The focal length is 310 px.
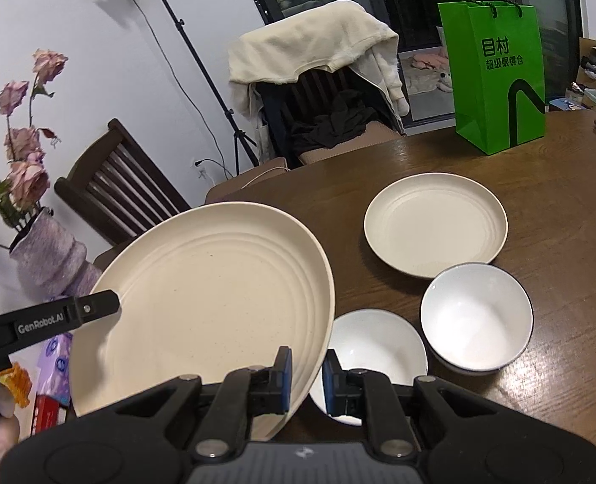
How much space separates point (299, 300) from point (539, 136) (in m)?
0.62

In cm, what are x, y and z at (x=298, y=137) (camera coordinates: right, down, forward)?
(0.0, -42.6, 123.2)

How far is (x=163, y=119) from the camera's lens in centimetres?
137.3

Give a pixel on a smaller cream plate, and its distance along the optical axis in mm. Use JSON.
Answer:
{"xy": [436, 224], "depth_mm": 416}

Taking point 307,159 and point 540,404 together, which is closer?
point 540,404

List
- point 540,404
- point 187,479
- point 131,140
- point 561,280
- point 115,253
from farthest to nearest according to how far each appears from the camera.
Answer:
point 131,140 → point 115,253 → point 561,280 → point 540,404 → point 187,479

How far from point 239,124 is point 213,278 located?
5.369ft

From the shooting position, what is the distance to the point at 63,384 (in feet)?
1.45

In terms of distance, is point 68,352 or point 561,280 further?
point 68,352

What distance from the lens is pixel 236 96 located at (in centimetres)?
117.4

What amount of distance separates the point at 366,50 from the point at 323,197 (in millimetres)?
879

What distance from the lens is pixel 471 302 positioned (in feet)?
1.00

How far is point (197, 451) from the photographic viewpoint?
0.163ft

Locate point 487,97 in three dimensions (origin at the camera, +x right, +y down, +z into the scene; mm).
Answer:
(310, -253, 417)

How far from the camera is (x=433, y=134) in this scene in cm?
58.2

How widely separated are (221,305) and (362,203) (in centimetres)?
36.7

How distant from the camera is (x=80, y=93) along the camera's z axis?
0.83m

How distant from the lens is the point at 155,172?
111.5 centimetres
